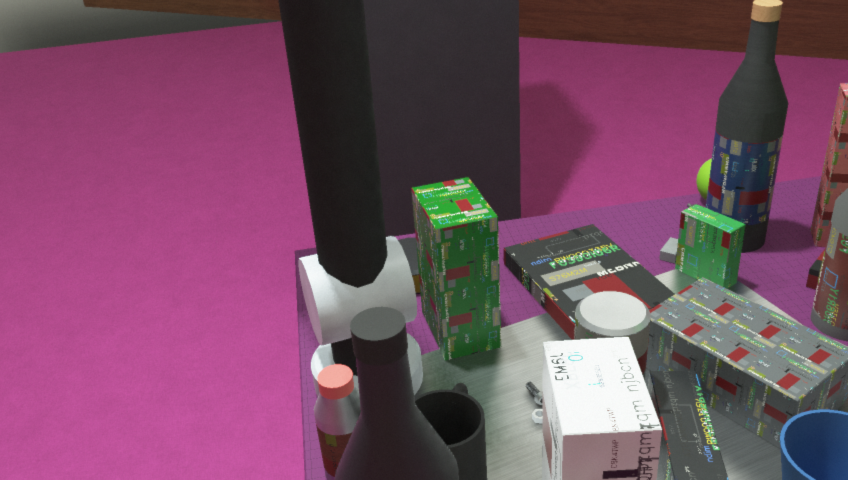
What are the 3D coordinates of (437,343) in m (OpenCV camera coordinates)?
(0.015, 0.114, 0.899)

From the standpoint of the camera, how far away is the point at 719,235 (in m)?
0.921

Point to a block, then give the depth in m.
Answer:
[669,251], 1.005 m

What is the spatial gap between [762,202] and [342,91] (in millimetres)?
584

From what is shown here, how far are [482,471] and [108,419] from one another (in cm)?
157.2

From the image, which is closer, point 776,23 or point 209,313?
point 776,23

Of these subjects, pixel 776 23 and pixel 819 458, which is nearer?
pixel 819 458

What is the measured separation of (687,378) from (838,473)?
0.148 meters

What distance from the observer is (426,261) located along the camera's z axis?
86.8 centimetres

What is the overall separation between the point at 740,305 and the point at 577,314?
0.659 ft

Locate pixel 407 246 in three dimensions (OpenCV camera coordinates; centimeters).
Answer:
(-2.1, 0.8, 102.1)

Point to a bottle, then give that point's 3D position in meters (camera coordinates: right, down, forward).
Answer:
[750,131], at (0.374, -0.124, 0.937)

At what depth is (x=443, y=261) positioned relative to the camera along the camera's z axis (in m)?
0.813

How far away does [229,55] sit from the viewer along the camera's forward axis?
4.451 m

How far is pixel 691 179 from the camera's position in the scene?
9.393ft

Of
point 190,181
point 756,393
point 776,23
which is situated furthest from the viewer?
point 190,181

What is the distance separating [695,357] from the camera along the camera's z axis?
781 millimetres

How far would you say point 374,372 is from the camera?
1.443 ft

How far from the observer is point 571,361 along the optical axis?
0.600 meters
